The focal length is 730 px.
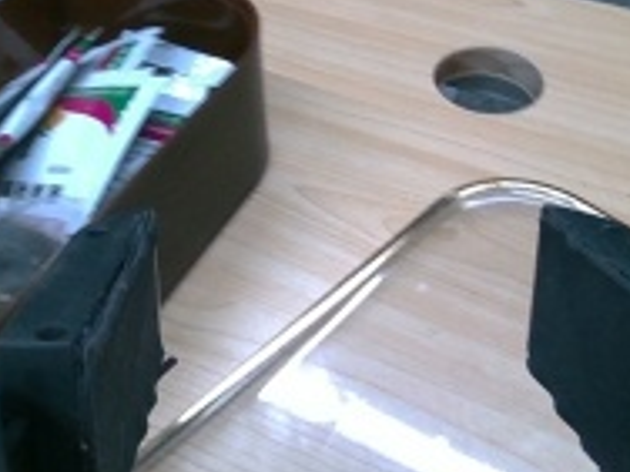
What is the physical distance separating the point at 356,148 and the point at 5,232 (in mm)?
153

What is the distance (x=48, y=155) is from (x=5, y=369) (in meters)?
0.20

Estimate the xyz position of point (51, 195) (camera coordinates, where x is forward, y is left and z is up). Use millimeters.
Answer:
(243, 89, 14)

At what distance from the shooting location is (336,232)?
0.28m

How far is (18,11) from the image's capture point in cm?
31.1

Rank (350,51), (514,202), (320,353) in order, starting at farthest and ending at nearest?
(350,51)
(514,202)
(320,353)

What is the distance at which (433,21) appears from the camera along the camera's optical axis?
37.1 centimetres

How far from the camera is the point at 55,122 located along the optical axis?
0.26 meters

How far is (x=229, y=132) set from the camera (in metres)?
0.26

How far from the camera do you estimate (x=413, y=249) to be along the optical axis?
27.7cm

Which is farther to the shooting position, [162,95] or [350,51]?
[350,51]

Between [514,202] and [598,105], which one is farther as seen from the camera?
[598,105]

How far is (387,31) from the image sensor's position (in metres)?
0.37

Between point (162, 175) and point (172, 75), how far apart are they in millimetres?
49

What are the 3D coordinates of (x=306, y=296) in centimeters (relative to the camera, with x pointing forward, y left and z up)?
(26.4, 0.3, -2.1)

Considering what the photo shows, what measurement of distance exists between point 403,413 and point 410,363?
1.8cm

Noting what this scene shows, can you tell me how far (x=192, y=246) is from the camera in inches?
10.40

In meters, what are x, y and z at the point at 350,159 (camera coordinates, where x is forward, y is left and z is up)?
(0.308, -0.015, 0.033)

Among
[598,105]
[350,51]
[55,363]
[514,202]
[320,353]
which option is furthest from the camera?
[350,51]

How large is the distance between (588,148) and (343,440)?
0.544ft

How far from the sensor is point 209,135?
0.811 ft

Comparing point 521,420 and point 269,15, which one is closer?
point 521,420

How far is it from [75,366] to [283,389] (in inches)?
7.01
